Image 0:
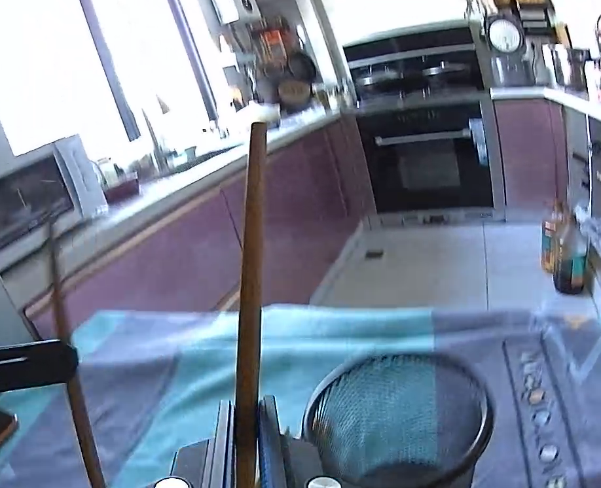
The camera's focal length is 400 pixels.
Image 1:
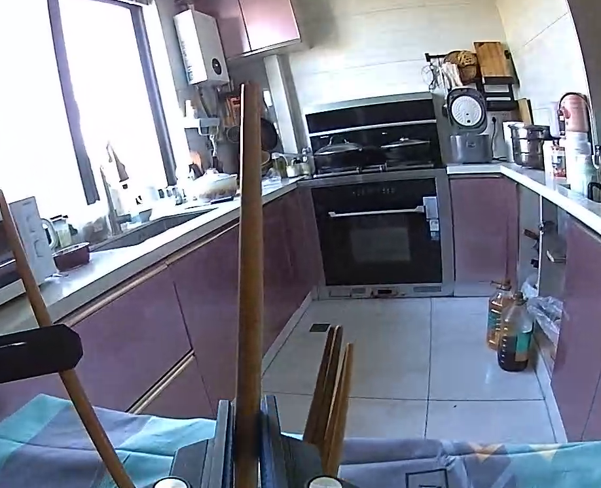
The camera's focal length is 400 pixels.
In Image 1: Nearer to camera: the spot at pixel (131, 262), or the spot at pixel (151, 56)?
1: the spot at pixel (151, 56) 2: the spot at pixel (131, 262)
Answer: 2: the spot at pixel (131, 262)
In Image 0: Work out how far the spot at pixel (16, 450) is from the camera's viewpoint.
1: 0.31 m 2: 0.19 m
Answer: 1: 0.31 m
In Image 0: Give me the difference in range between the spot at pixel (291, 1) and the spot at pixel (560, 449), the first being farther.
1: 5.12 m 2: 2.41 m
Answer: 2: 2.41 m
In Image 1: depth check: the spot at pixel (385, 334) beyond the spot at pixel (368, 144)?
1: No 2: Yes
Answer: 1: No
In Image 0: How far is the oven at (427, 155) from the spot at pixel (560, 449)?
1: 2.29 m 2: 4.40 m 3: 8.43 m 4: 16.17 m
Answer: 1: 2.29 m
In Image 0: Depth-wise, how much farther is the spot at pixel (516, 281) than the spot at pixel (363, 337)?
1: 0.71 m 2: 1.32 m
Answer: 2: 1.32 m
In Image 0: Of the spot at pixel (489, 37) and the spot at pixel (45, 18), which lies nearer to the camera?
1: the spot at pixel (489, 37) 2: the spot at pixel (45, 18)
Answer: 2: the spot at pixel (45, 18)
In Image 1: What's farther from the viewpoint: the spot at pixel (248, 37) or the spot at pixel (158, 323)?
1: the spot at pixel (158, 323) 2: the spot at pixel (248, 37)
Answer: 2: the spot at pixel (248, 37)
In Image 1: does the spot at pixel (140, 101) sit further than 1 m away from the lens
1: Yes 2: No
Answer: 1: Yes
